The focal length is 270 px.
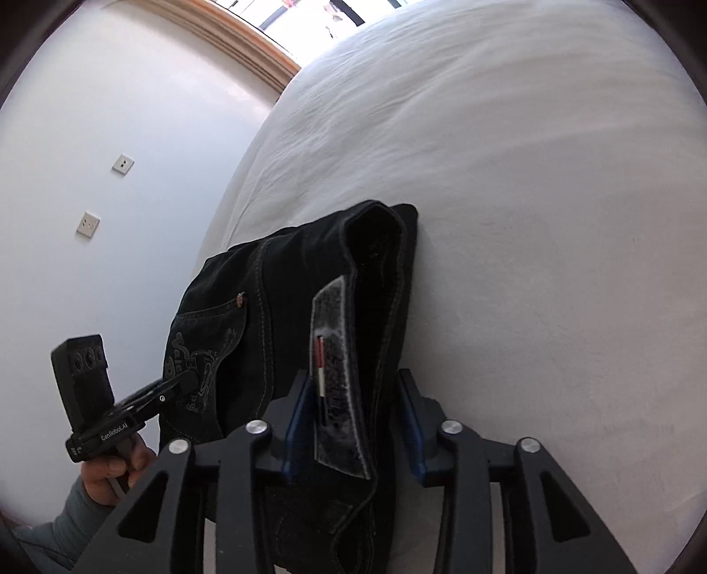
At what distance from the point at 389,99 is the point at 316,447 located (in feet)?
1.09

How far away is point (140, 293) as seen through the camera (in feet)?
2.65

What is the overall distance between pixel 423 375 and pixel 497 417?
43 mm

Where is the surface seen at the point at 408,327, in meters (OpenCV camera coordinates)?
(0.029, 0.013, 0.143)

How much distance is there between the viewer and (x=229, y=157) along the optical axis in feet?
4.01

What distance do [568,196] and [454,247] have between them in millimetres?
77

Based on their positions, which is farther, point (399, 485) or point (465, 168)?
point (465, 168)

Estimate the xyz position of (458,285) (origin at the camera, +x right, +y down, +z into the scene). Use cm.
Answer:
(5.4, -1.0, 13.3)

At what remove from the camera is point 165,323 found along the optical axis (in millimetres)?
876

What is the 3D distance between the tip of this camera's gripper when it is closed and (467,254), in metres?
0.09

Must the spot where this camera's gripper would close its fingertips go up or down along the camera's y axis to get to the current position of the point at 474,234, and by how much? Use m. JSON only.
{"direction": "up", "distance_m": 0.075}

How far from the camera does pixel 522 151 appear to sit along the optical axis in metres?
0.13

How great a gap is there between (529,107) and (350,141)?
18.5 cm

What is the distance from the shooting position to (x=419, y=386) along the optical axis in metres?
0.13

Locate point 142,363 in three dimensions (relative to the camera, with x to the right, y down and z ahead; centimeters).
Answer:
(-79.7, 22.6, 77.5)

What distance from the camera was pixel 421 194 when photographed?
0.17 metres

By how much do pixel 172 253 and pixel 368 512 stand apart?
117.9 cm

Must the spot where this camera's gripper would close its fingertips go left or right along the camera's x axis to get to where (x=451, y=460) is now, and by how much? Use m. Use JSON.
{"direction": "right", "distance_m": 0.028}

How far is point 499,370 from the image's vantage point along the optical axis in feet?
0.35

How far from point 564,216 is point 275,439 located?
0.539ft

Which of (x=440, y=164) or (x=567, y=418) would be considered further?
(x=440, y=164)

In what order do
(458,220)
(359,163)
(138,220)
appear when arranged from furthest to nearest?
(138,220), (359,163), (458,220)

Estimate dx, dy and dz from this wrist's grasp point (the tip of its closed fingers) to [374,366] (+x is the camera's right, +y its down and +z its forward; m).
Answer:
(0.008, -0.009, -0.013)

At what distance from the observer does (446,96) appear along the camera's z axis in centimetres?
18.8

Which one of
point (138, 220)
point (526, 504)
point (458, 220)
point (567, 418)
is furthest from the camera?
point (138, 220)

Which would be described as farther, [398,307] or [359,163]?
[359,163]

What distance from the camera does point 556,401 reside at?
0.279 feet
